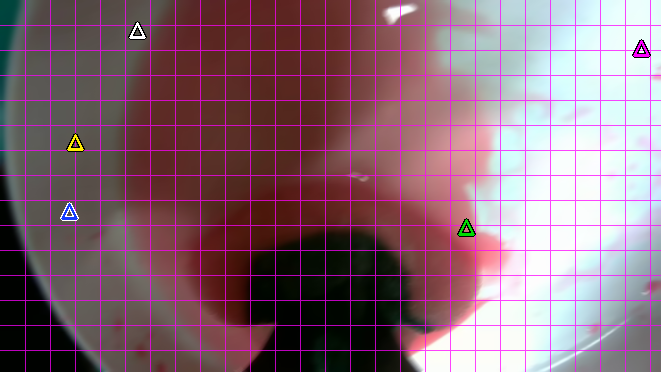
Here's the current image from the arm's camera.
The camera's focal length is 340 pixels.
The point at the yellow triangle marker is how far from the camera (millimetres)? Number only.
73
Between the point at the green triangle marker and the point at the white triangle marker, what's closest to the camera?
point at the white triangle marker
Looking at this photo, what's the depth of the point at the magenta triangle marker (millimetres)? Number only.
72
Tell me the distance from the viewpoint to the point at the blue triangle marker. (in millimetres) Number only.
79
